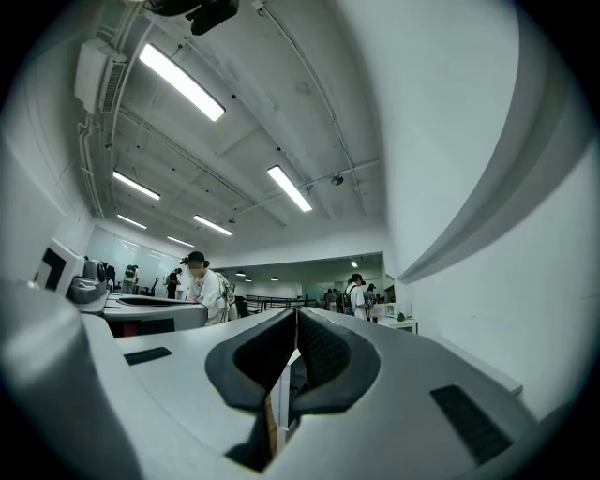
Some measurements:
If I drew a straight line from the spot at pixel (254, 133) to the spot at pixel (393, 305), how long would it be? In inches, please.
144.0 inches.
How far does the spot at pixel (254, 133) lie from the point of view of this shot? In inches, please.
72.9 inches.
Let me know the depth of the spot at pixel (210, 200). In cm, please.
365.3 centimeters.
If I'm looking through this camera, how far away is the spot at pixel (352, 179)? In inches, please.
95.0 inches.
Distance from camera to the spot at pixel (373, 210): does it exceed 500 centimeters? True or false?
False.
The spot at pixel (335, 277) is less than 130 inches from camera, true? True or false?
False.
